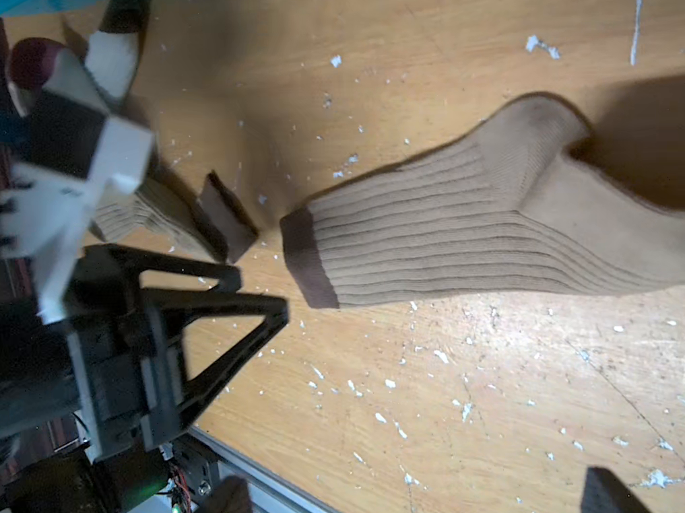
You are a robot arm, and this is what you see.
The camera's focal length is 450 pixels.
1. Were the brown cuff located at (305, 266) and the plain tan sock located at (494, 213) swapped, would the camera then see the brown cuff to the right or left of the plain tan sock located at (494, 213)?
right
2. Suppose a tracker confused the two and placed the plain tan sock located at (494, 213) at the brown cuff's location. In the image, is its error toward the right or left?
left
